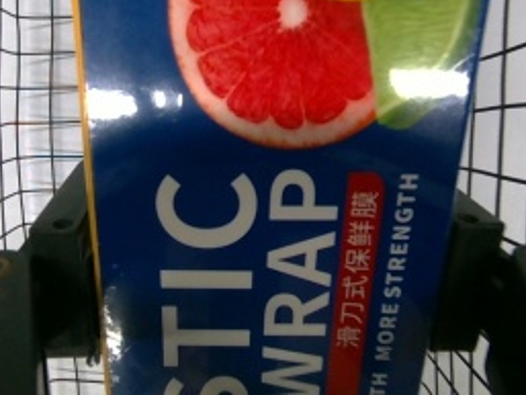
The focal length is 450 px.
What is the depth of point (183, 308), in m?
0.061
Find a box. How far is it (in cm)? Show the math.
Pixel: (277, 91)
Edge pixels: (86, 149), (459, 149)
Apparent size = 459 − 86 = 373 px
Real size ≈ 4.6 cm
Depth = focal length × real size / apparent size = 450 × 4.6 / 373 = 5.5 cm
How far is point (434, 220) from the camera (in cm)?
5.8
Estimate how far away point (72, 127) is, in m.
0.170
